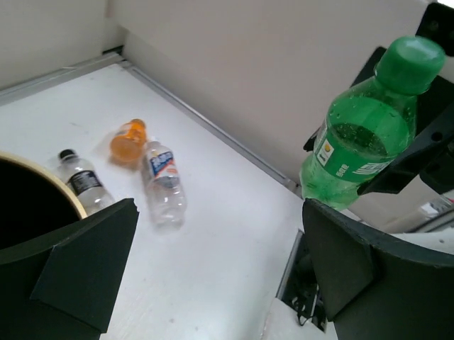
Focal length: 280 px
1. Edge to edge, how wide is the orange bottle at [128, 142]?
7 centimetres
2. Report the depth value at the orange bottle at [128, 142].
57 centimetres
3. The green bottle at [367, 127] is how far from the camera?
18 centimetres
